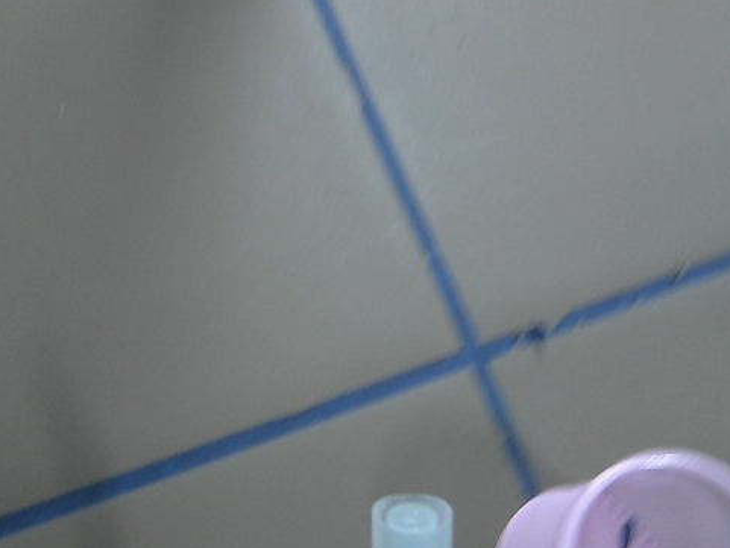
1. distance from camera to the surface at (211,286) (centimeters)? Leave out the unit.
38.4
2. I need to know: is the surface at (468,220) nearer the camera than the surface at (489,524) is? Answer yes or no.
No.
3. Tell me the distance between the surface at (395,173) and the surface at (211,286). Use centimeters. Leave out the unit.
12.6
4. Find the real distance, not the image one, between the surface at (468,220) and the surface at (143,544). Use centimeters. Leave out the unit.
24.4
